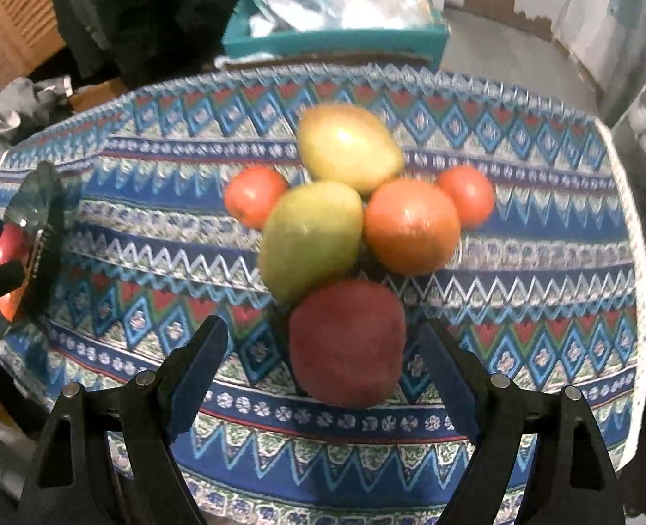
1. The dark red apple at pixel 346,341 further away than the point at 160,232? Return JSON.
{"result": false}
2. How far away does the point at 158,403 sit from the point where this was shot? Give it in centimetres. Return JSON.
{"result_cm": 6.6}
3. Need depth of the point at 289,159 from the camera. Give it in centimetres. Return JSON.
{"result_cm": 23.1}
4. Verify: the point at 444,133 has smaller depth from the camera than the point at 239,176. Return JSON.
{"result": false}
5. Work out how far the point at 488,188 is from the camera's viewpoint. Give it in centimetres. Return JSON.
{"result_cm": 17.1}
